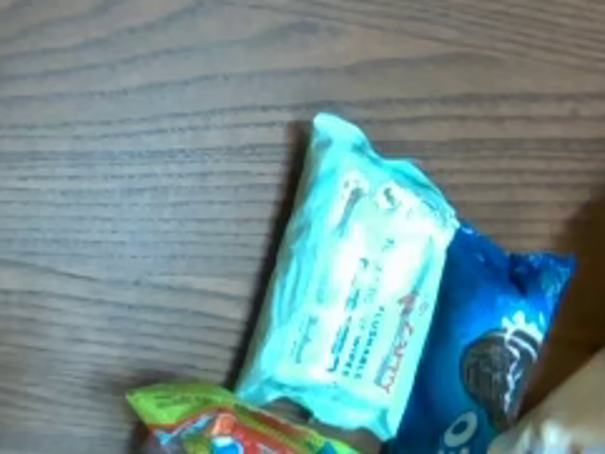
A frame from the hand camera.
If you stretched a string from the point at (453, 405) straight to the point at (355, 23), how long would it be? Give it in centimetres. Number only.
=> 17.4
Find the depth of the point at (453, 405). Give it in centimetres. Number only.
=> 36.7
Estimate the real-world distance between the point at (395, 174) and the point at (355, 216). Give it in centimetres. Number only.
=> 2.6
